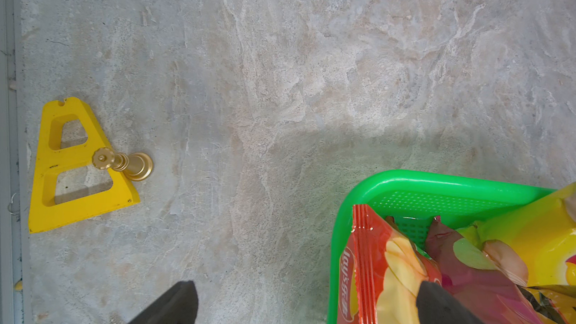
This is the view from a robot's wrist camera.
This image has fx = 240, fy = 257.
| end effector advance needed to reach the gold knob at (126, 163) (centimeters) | 14.5 |
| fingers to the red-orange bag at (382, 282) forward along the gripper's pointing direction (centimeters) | 2.8 |
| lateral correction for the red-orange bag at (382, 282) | right |
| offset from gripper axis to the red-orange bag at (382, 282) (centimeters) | right by 4.2, then down by 3.4 |
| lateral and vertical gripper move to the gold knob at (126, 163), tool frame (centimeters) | left by 17.9, then down by 2.6 |
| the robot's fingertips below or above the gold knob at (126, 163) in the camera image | below |
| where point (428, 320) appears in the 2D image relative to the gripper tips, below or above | below |
